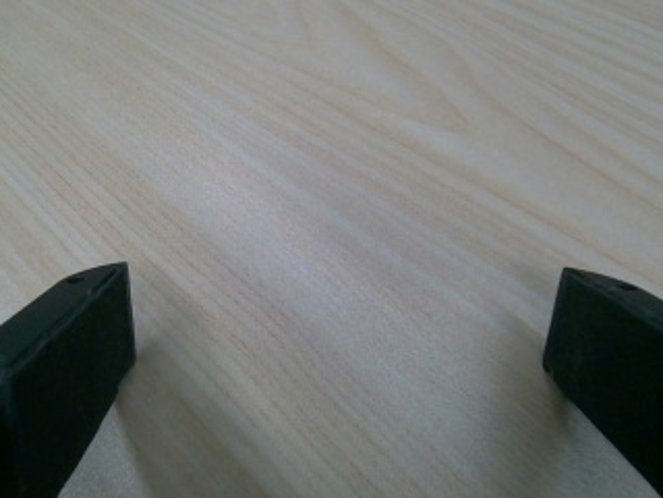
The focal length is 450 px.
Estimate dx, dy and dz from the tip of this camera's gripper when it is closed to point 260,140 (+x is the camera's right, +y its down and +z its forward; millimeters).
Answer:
(-20, -37, 14)

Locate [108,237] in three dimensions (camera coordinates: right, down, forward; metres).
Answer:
(-0.056, -0.003, 0.109)

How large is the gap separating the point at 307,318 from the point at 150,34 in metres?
0.110

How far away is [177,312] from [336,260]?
4.0cm

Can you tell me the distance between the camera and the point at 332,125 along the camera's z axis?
0.131 meters

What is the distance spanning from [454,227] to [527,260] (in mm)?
19

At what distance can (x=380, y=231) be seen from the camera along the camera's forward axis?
4.55 inches

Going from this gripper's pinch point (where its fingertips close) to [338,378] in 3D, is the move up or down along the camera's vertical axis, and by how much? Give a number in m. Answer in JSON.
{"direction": "down", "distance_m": 0.022}

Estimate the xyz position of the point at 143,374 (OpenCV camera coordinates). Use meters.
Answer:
(-0.041, 0.027, 0.095)

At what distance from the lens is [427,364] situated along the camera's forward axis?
0.101 meters

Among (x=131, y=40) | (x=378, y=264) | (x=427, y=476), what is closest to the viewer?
(x=427, y=476)

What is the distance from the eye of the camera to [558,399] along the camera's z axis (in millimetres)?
100

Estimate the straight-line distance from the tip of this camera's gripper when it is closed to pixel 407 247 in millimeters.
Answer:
21

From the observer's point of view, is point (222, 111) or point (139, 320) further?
point (222, 111)

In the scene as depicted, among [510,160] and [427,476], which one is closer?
[427,476]

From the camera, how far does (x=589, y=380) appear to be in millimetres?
80

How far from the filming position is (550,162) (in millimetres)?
130

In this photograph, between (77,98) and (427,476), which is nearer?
(427,476)

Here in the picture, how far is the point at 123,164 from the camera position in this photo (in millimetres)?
119

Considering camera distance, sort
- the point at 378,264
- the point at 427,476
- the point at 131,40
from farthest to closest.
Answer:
the point at 131,40 > the point at 378,264 > the point at 427,476

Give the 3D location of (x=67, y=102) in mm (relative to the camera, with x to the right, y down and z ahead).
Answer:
(-79, -44, 128)

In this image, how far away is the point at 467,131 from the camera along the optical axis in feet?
0.438

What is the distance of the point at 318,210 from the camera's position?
0.117 m

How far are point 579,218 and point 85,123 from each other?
0.454 ft

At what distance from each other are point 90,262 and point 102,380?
49 millimetres

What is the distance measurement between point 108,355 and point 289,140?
0.079 m

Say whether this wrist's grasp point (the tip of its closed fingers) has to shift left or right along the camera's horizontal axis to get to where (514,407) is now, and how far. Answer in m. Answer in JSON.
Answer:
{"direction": "right", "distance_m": 0.039}
